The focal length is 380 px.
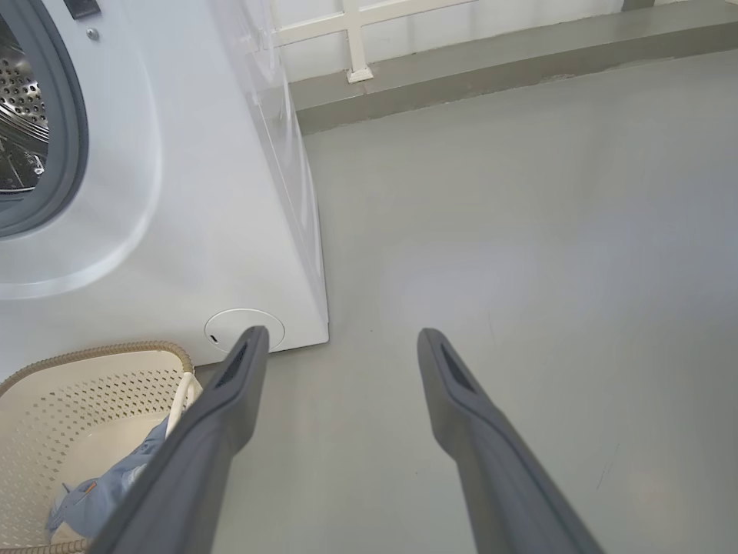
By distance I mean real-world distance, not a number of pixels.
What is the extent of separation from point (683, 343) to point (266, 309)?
1.638ft

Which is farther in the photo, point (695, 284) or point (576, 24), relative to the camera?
point (576, 24)

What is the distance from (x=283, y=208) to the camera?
0.36 metres

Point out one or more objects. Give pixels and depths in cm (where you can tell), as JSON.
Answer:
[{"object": "basket", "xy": [70, 398], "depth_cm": 45.9}, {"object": "round service cap", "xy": [240, 327]}]

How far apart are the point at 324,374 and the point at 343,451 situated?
0.344 feet

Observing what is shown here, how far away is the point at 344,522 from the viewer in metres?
0.39

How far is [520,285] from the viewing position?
0.57 meters

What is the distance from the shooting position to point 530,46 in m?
1.04

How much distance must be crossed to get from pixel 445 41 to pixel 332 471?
3.784 feet

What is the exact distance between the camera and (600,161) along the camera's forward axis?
0.76 metres

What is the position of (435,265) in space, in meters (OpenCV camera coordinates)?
(0.105, -0.019, 0.625)

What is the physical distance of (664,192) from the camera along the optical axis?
2.187ft

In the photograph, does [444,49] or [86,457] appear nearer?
[86,457]

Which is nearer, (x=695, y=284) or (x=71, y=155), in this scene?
(x=71, y=155)

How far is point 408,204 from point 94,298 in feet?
1.80

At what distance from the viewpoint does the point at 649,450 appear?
40.3 cm

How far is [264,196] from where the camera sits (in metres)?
0.34

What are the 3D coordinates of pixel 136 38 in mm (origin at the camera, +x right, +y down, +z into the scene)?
(-159, -164, 240)
